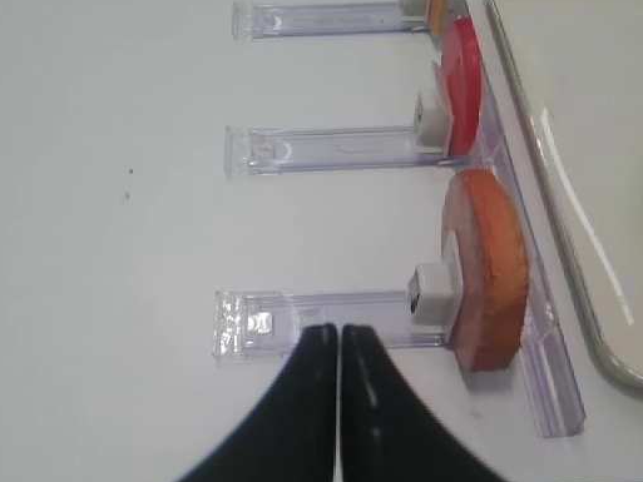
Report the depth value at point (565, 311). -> 34 cm, roughly.
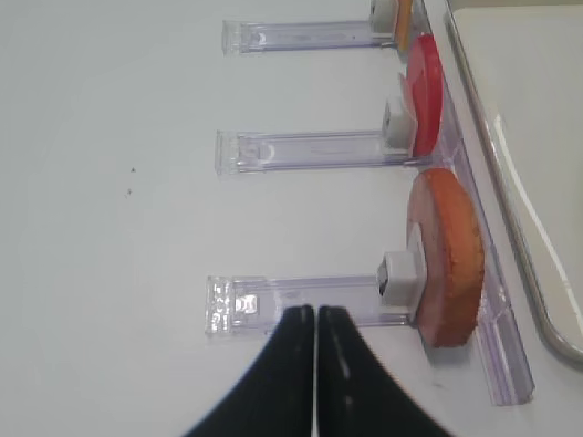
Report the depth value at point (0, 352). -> 35 cm, roughly.
